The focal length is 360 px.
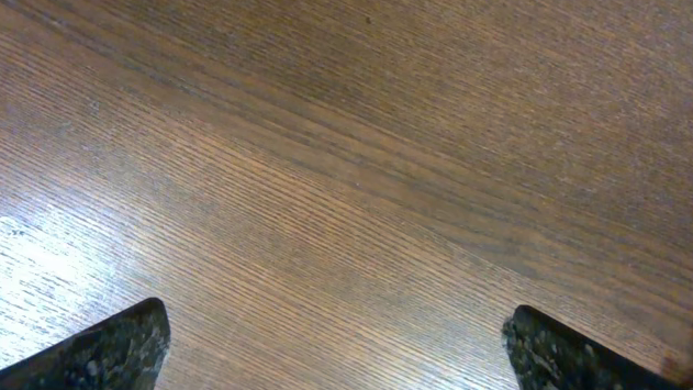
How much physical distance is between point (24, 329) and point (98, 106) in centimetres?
11.7

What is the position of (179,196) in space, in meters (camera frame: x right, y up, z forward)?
(-0.081, -0.001, 0.172)

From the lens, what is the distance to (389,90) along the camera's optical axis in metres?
0.168

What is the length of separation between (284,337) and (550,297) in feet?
0.425

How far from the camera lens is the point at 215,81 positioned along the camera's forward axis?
0.556 ft

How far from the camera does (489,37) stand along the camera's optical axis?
0.546 feet

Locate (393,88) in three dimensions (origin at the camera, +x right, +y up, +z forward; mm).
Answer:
(22, 50, 168)

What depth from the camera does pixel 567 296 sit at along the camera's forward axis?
0.170 meters

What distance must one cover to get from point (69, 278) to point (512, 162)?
0.732 feet

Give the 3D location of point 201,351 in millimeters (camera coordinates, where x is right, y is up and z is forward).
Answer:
(-72, -77, 175)

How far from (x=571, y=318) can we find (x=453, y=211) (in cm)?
7.7

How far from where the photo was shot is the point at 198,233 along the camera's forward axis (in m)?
0.172

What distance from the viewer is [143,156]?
0.172m

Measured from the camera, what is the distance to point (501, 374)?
172 mm

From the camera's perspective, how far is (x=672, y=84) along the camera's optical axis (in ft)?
0.542

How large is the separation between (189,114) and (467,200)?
139 millimetres

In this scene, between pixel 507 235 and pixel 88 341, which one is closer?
pixel 88 341

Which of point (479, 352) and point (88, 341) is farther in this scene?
point (479, 352)

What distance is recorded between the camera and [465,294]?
0.560 ft

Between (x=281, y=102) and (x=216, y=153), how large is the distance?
0.039 metres
